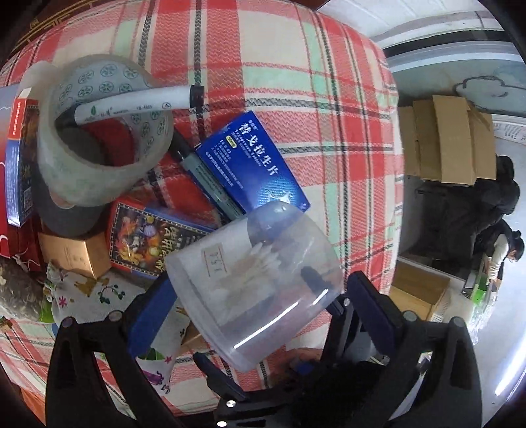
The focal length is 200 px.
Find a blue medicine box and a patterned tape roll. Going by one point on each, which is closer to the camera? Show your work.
Blue medicine box: at (253, 165), depth: about 15.9 cm
Patterned tape roll: at (102, 132), depth: about 10.8 cm
Depths: 10.8 < 15.9
Closer to the camera: patterned tape roll
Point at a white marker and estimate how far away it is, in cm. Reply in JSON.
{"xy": [138, 105], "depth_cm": 9.0}
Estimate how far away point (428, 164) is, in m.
0.62
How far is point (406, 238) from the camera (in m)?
1.22
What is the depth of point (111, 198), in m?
0.09
